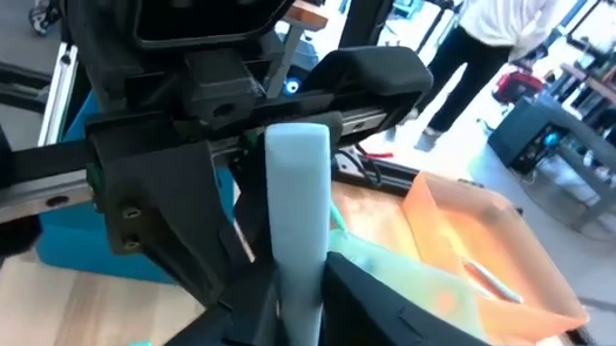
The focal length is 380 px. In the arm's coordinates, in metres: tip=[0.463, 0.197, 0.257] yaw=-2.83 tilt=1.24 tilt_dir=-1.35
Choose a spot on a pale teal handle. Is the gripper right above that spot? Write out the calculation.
Pale teal handle: pixel (295, 270)
Spot straight below the gripper: (309, 275)
Error right in the picture ≈ -0.008 m
Error up in the picture ≈ -0.008 m
Picture right, in the arm's axes = (cos(yaw), sin(yaw)) = (cos(-2.83), sin(-2.83)) = (-0.952, -0.307)
Picture up, in the arm's axes = (-sin(yaw), cos(yaw)) = (0.307, -0.952)
Move = error right · picture right + error up · picture up = -0.008 · (-0.952, -0.307) + (-0.008) · (0.307, -0.952) = (0.005, 0.010) m
New position = tip + move = (0.463, 0.197) + (0.005, 0.010) = (0.468, 0.207) m
Distance to move = √(0.005² + 0.010²) = 0.011 m
Lined up (within 0.02 m)? 0.011 < 0.02, so yes
